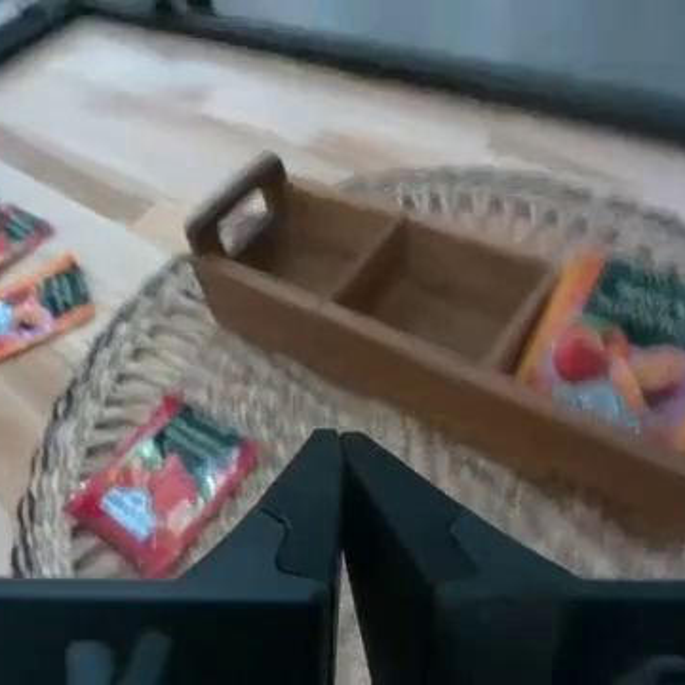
(1) Is it wrong to say the orange peach tea sachet near 644,339 isn't to the right of the red tea sachet near 153,497?
Solution: yes
(2) Is the orange peach tea sachet near 644,339 closer to the image's left edge than to its right edge?
Solution: no
